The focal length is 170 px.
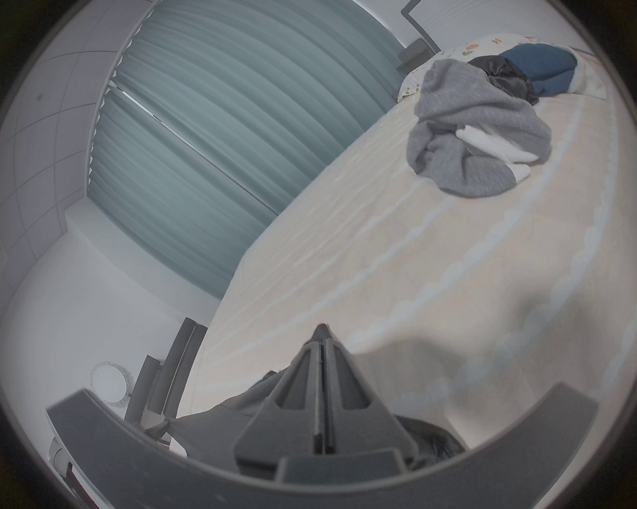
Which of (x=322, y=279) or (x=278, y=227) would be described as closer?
(x=322, y=279)

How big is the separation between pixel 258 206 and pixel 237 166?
1.288 feet

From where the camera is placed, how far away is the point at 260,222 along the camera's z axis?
1.55m

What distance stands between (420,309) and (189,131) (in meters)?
1.78

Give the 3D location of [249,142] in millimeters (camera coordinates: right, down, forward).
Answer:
(-529, -863, 1126)

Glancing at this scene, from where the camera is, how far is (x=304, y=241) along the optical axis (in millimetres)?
455

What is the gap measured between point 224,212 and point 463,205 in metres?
1.72

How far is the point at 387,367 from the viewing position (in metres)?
0.13

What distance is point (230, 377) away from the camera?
311 millimetres

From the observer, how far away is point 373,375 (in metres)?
0.13

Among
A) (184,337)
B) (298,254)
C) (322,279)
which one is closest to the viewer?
(322,279)

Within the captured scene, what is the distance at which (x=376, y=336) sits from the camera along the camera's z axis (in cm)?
15.3

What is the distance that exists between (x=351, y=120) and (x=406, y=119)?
0.80 meters

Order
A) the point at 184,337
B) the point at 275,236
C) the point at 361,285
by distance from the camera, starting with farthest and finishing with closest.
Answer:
the point at 184,337 → the point at 275,236 → the point at 361,285

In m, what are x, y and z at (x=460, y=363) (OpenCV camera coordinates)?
(0.101, 0.076, 0.087)

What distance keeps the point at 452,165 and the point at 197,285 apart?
268.6cm

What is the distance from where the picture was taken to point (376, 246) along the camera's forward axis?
0.23 metres

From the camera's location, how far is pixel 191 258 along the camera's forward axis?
1.78 meters

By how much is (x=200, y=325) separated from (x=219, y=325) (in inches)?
68.23

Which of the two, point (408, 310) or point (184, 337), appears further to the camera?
point (184, 337)

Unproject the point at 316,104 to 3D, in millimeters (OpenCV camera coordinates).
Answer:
(-13, -1069, 983)

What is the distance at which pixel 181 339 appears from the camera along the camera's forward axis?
5.211ft

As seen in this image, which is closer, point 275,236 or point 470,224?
point 470,224
